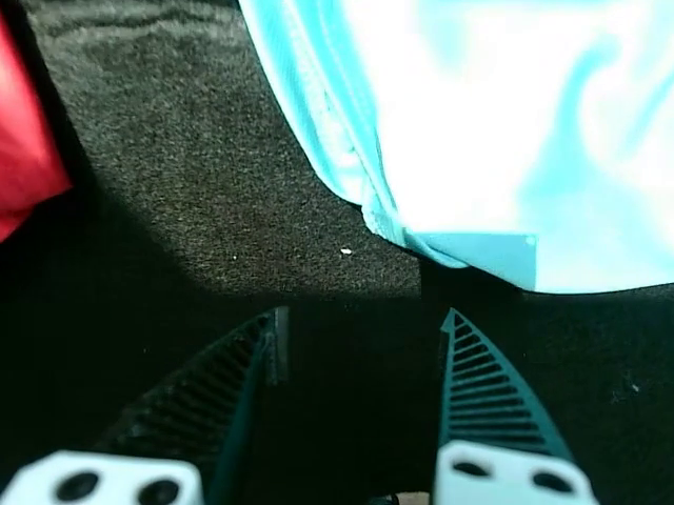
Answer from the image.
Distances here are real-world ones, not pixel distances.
Pixel (602, 180) lies at a distance from pixel (271, 253) of about 11.1 centimeters.
The segment joining pixel (614, 200) and pixel (467, 242) has a length of 5.1 centimeters.
By my estimate, pixel (352, 371) is 18.4 centimeters from the camera.
Pixel (352, 371) lies at a distance from pixel (209, 147) of about 9.8 centimeters.
The camera depth at pixel (467, 242) is 15.3 centimeters.
In this image, the depth of pixel (280, 399) is roughly 18.9 centimeters.
